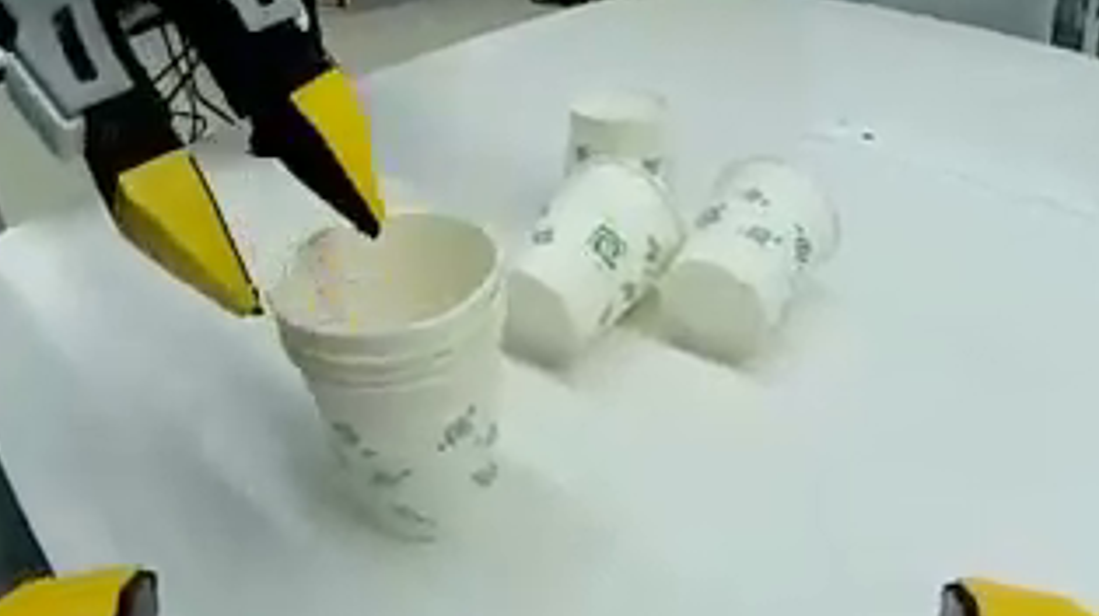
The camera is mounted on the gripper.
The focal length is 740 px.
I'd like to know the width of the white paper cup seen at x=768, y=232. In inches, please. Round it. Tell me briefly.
Probably around 2 in.
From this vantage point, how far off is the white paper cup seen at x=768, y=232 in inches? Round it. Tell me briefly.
Approximately 13 in.
